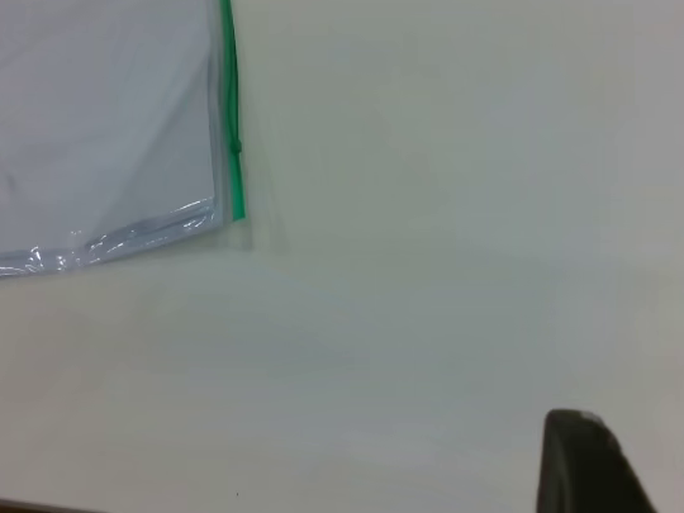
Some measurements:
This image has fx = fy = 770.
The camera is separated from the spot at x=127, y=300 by 53.6 centimetres.
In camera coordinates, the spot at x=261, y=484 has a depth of 47.3 centimetres.
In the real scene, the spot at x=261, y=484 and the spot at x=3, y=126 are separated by 35.3 centimetres, point to point.
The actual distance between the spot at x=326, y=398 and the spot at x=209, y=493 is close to 9.2 centimetres.
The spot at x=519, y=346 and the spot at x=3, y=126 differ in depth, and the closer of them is the spot at x=519, y=346.
